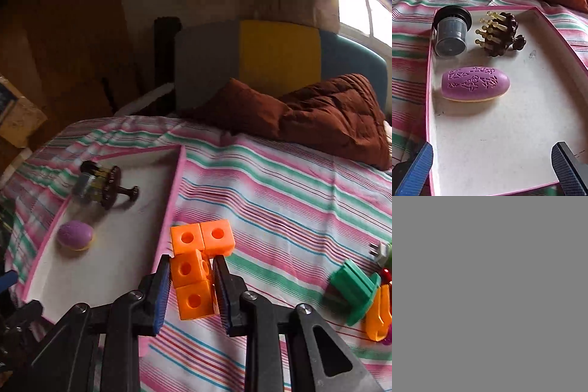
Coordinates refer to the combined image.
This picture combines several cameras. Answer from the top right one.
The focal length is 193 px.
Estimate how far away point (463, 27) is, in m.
0.247
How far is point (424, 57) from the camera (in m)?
0.264
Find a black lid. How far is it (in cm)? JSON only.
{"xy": [453, 12], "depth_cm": 25.1}
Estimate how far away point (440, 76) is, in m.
0.235
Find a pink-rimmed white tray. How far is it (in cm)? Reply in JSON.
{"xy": [587, 73], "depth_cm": 21.7}
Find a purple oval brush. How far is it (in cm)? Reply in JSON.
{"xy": [476, 83], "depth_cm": 19.5}
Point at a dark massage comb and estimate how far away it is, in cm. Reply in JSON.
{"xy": [501, 34], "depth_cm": 23.6}
